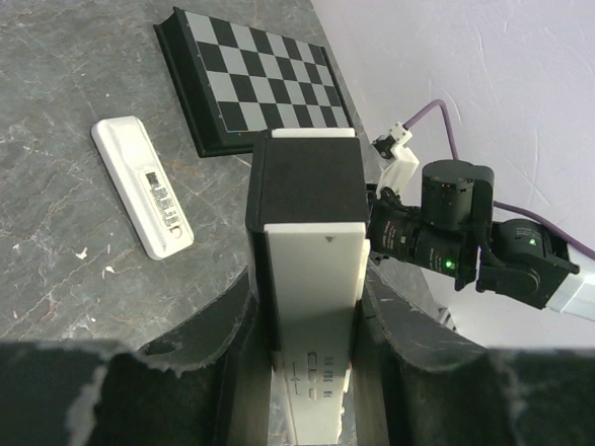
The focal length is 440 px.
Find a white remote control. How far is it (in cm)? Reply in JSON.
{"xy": [122, 139], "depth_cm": 38.2}
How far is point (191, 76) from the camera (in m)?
0.47
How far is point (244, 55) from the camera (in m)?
0.54
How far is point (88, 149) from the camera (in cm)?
37.6
